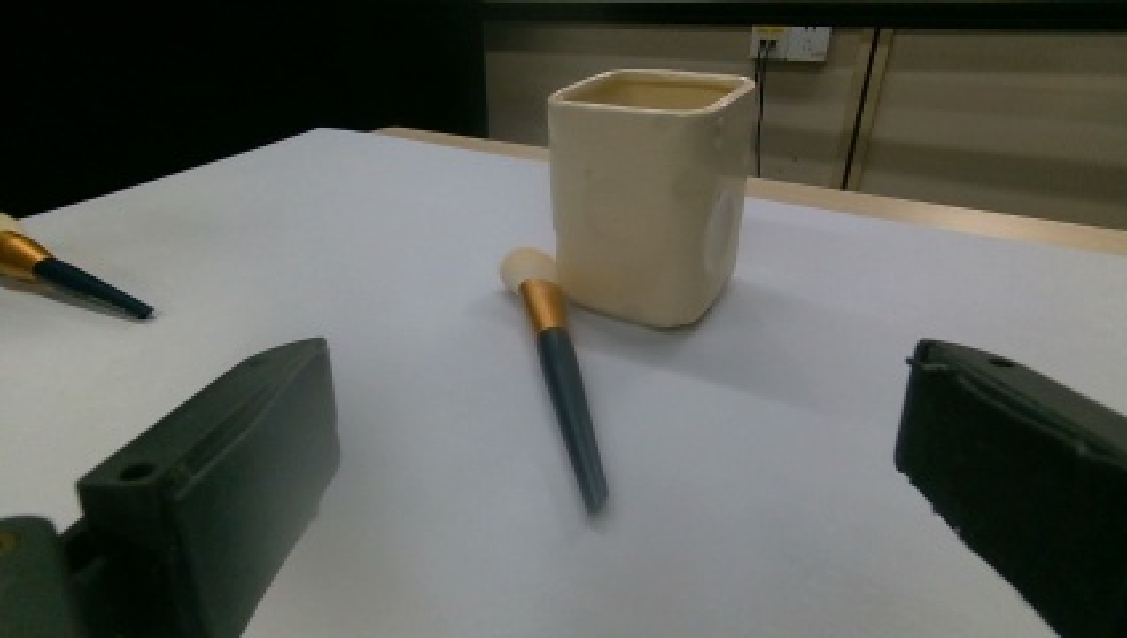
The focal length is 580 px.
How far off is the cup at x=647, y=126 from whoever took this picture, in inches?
Around 9.3 in.
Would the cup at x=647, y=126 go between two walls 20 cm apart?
Yes.
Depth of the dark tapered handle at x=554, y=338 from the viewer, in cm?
Its depth is about 26.5 cm.
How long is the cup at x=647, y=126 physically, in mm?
Looks like 132 mm.
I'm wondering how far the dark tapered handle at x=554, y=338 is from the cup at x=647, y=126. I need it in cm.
Somewhere around 10.0 cm.
